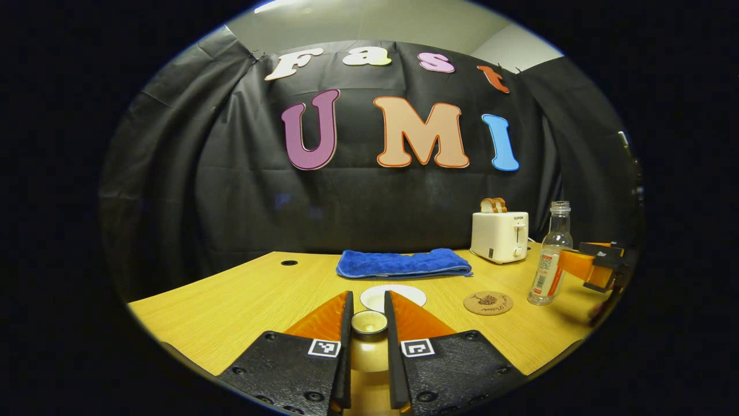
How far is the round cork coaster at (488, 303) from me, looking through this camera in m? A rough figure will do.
0.23

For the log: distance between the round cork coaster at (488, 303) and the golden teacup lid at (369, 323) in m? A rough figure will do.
0.25

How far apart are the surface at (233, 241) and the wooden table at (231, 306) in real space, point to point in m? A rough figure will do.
0.48

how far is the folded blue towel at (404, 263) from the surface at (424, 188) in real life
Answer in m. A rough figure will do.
0.32

